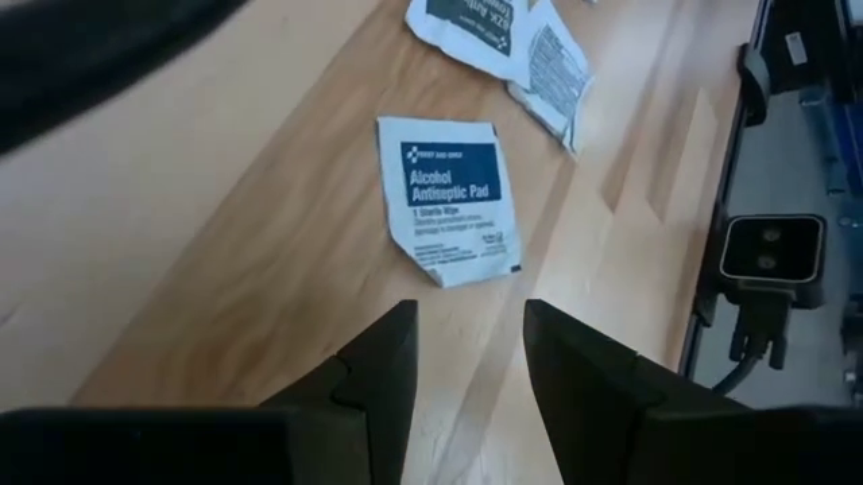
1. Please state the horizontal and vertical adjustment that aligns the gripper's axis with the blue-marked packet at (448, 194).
Left by 0.6 centimeters, up by 2.5 centimeters
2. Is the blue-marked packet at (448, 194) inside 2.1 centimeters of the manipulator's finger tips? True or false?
False
